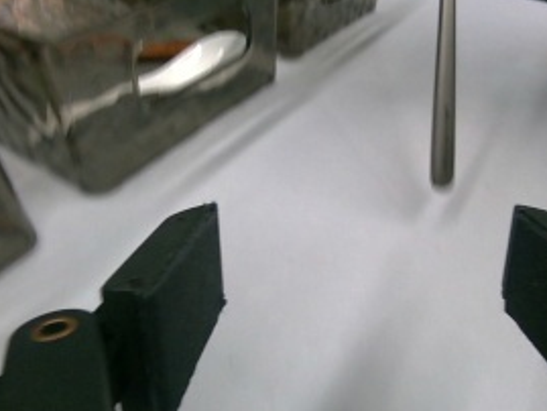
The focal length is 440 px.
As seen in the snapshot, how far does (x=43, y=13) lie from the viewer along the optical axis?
36.5 cm

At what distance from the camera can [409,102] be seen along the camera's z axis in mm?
290

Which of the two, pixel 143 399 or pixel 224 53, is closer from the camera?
pixel 143 399

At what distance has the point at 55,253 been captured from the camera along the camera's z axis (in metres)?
0.196

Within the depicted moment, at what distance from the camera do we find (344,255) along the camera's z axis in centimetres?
19.7

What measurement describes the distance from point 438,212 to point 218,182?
0.113m

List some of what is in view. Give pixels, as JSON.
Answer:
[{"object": "handle", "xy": [444, 84]}]

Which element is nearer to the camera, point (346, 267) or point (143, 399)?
point (143, 399)

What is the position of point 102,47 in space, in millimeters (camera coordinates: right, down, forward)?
(-67, -62, 183)

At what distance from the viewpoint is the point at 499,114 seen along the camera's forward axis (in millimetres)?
284

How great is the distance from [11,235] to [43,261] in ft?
0.053

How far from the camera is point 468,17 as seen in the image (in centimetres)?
40.3

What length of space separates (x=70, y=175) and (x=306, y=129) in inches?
5.01

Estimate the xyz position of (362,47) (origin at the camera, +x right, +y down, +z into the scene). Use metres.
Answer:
(0.073, -0.127, 0.348)

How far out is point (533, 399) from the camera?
149 mm

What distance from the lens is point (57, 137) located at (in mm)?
201

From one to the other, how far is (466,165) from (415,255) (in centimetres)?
8.1
